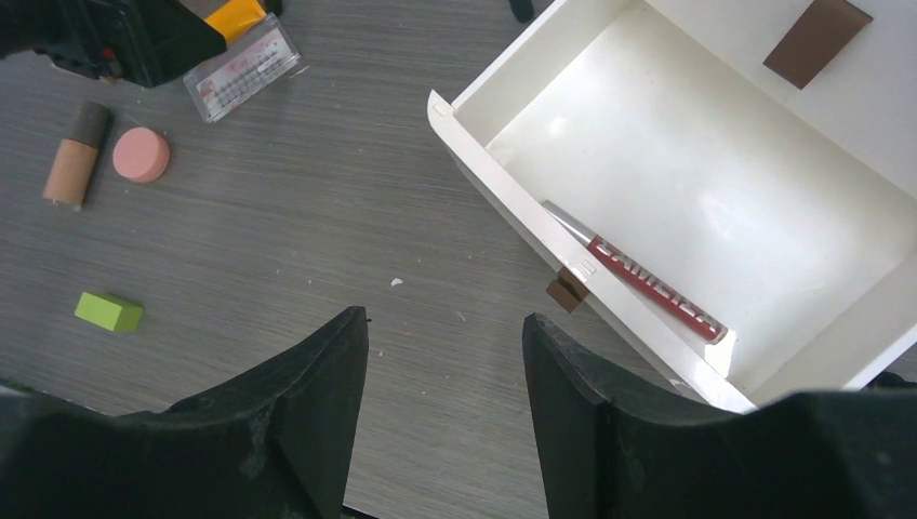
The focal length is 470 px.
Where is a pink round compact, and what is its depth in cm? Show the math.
Location: (142, 148)
Edge pixels: (129, 178), (153, 131)
Size in the image = √((153 − 129)² + (178 − 131)²) = 53 px
Physical size ≈ 5.4 cm
Distance = focal length × physical size / size in the image = 470 × 5.4 / 53 = 47.9 cm
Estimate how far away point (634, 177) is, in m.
0.299
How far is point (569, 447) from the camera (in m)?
0.092
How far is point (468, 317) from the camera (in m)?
0.391
